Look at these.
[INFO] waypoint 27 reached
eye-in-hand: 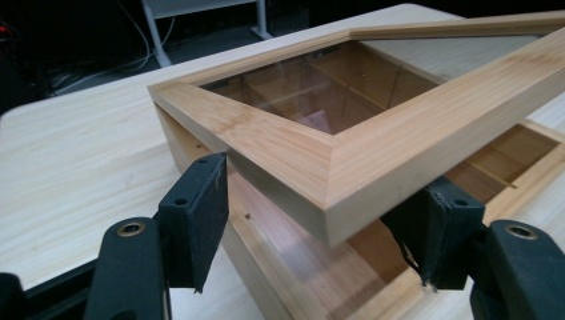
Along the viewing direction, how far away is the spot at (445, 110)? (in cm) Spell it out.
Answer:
Nine centimetres.
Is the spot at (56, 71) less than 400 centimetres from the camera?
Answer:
Yes.
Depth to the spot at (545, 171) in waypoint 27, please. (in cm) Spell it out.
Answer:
Eighteen centimetres.
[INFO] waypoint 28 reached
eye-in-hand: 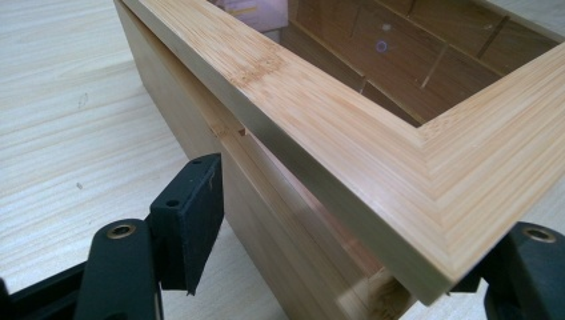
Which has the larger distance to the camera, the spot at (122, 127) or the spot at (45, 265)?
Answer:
The spot at (122, 127).
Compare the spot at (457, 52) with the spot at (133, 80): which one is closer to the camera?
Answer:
The spot at (457, 52).
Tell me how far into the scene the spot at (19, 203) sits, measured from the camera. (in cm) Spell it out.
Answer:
Seventeen centimetres.
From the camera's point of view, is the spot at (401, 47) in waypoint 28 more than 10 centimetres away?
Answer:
Yes.
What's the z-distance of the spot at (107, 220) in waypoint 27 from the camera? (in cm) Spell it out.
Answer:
Twenty-five centimetres.
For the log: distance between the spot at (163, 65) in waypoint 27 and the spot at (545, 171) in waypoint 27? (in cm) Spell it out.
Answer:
One hundred ninety-eight centimetres.
